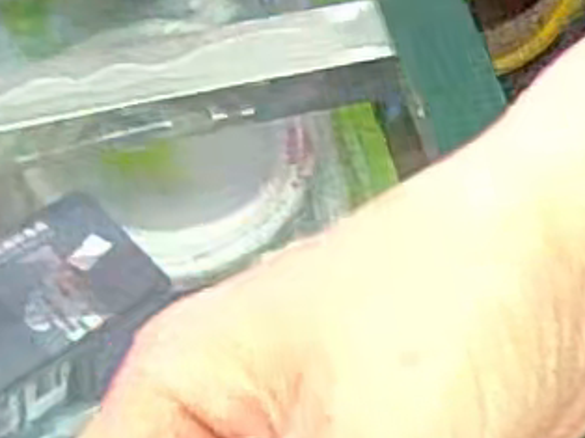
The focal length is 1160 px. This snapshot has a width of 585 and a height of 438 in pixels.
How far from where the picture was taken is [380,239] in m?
0.206

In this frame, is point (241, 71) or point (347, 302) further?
point (241, 71)

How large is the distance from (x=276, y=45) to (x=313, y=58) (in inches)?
0.61

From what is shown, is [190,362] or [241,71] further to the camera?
[241,71]

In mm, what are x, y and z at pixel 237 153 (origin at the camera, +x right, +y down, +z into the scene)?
(-32, -38, 668)

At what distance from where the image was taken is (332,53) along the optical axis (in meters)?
0.444

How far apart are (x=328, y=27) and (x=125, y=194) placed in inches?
9.89

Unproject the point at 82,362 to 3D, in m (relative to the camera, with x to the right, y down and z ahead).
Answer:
(-0.098, 0.066, 0.555)

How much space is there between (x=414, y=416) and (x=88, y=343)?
0.387 metres

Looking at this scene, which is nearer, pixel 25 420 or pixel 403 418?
pixel 403 418

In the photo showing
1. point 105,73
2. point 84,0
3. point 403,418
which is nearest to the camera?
point 403,418

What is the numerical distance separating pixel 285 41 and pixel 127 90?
63mm

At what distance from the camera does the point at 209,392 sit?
19.0 centimetres

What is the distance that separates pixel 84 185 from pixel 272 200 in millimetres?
107

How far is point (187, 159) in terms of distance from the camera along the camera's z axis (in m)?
0.668

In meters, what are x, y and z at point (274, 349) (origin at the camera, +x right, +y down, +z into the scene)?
(-0.003, 0.021, 0.190)

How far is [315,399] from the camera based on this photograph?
0.182 metres

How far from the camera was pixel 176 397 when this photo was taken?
0.626 feet

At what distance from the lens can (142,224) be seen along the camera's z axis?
673 mm

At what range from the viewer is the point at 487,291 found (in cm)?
19.3

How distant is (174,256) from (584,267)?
493 mm

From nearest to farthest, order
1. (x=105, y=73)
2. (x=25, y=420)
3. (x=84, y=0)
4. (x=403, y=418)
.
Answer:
(x=403, y=418), (x=105, y=73), (x=25, y=420), (x=84, y=0)

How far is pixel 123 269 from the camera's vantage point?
57.5 centimetres
